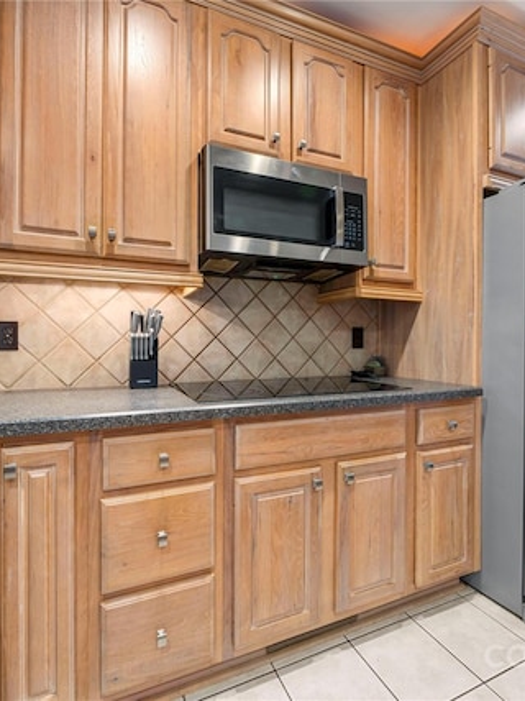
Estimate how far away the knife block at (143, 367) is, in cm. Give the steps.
Edge pixels: (154, 340), (154, 387)
True size ≈ 19.8 cm
Apparent size = 387 - 340 = 47 px
Focal length ≈ 410 px
Distance = focal length · true size / apparent size = 410 · 19.8 / 47 = 172.7 cm
